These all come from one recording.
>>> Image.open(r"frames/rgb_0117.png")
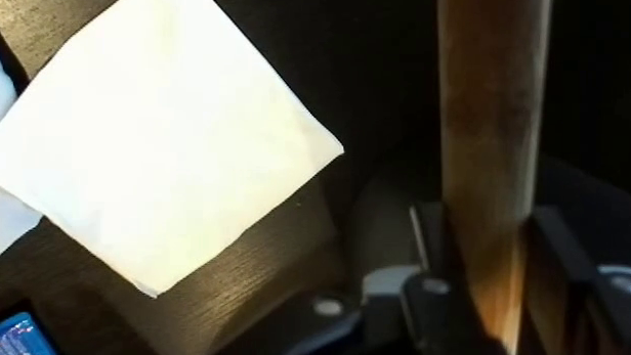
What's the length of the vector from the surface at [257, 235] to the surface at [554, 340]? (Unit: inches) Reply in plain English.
I get 15.2 inches.
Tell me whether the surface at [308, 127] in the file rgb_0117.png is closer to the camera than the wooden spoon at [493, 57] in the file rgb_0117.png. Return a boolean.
False
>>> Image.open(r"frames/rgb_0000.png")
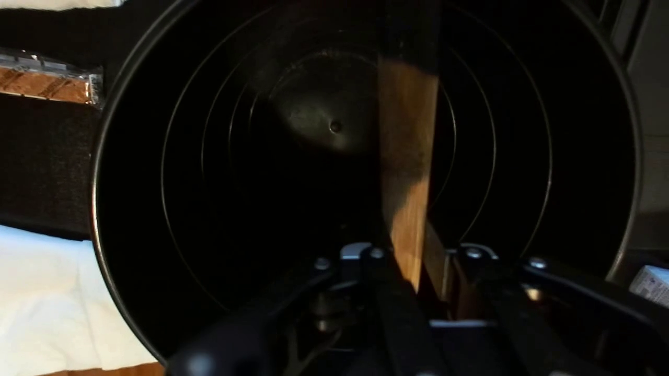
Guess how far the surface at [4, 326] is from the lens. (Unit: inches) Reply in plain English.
The surface at [4, 326] sits about 19.0 inches away.
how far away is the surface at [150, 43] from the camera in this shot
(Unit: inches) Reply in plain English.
Maybe 5.6 inches.
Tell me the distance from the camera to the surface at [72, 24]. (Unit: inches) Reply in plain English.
14.8 inches or so.
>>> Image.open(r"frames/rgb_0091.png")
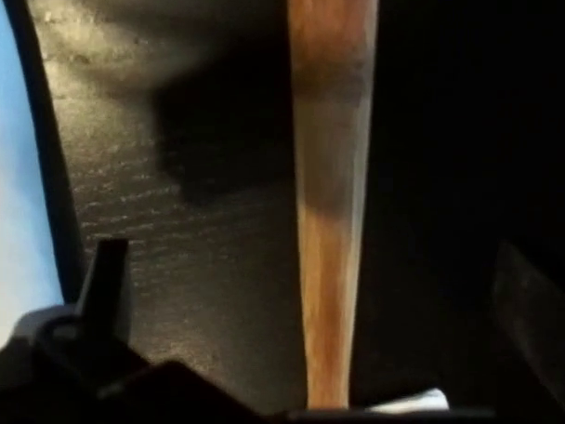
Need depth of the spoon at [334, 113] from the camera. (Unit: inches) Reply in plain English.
Roughly 6.9 inches from the viewpoint.
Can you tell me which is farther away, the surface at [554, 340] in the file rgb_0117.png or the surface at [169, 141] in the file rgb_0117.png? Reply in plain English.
The surface at [169, 141] in the file rgb_0117.png is further away.
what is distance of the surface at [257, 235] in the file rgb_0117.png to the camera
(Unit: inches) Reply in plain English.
I'd say 20.5 inches.
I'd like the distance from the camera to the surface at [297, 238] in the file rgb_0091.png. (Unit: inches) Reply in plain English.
About 7.8 inches.
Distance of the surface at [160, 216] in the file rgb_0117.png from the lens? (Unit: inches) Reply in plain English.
Depth: 19.6 inches.
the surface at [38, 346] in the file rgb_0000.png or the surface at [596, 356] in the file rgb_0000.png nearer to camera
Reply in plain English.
The surface at [596, 356] in the file rgb_0000.png.
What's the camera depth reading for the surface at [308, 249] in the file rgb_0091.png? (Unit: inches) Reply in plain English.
Depth: 7.6 inches.
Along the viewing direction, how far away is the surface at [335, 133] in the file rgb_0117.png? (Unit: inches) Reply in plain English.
That's 19.5 inches.
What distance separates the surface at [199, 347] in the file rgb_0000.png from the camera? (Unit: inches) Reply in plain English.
3.4 inches.
